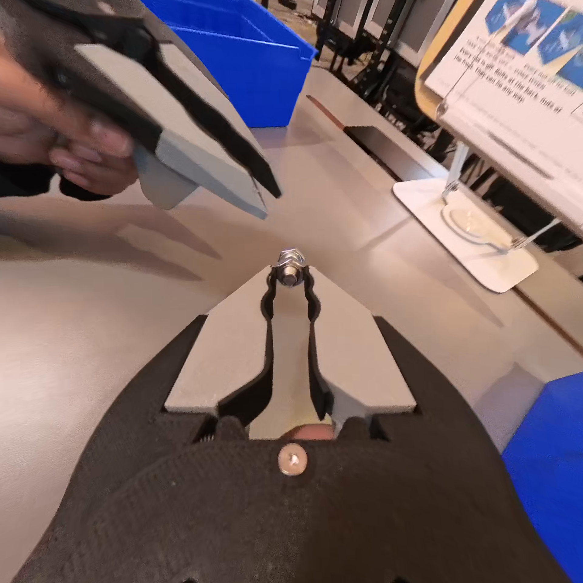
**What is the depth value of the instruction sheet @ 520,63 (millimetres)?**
around 237 millimetres

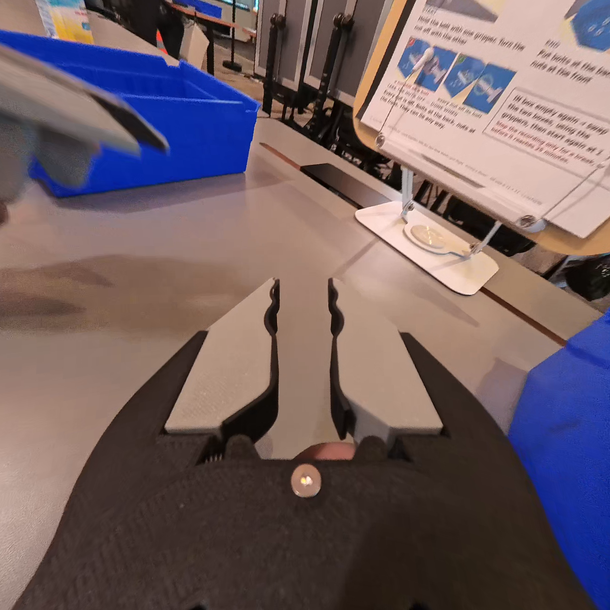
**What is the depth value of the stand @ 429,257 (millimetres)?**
around 399 millimetres

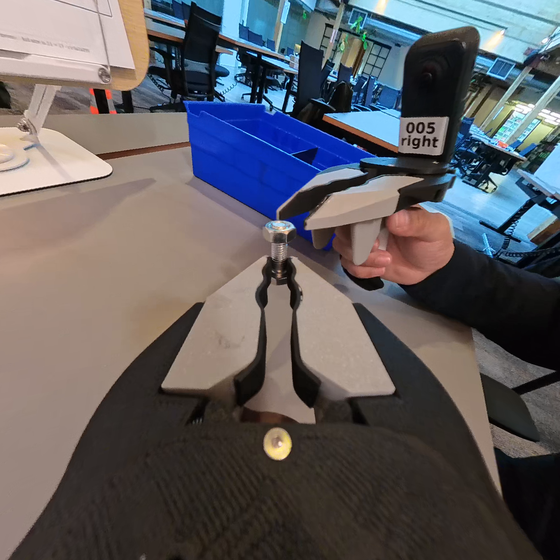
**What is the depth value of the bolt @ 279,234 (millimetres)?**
around 124 millimetres

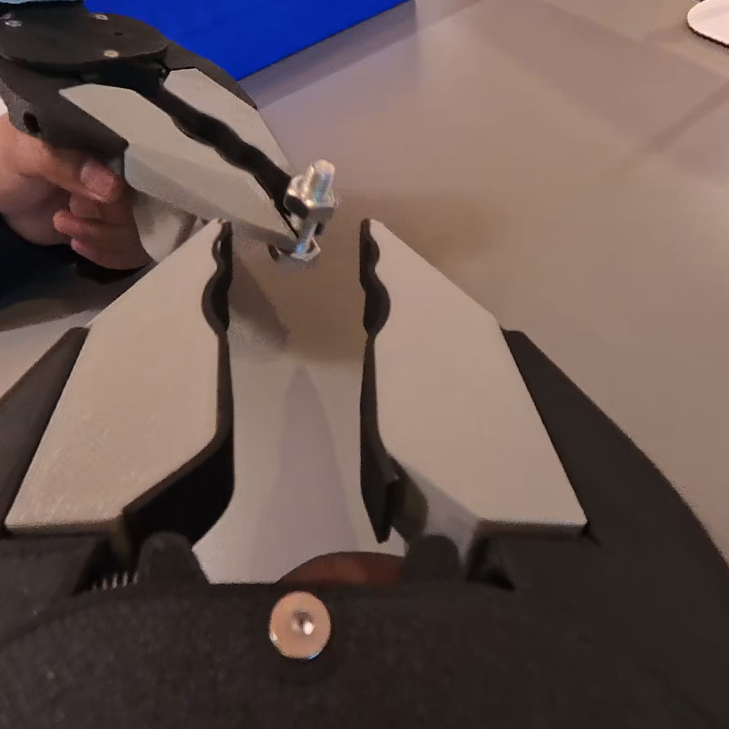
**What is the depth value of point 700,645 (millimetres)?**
around 63 millimetres

